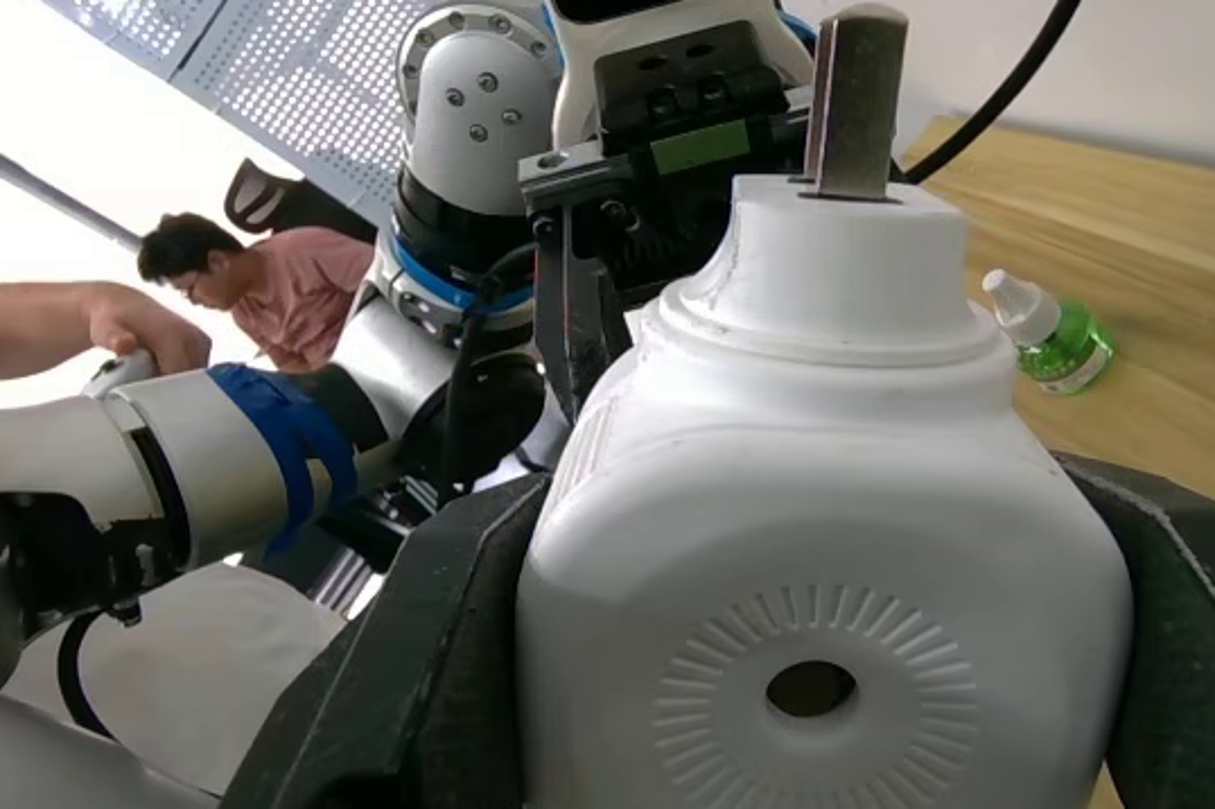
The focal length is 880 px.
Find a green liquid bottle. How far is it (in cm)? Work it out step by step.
Location: (1067, 349)
Edges: (989, 273), (1094, 378)
Apparent size = √((1094 − 989)² + (378 − 273)²) = 148 px
Physical size ≈ 7.5 cm
Depth = focal length × physical size ÷ apparent size = 880 × 7.5 ÷ 148 = 44.6 cm
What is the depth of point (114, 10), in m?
1.097
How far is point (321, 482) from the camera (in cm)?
31.1
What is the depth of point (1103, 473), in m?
0.091
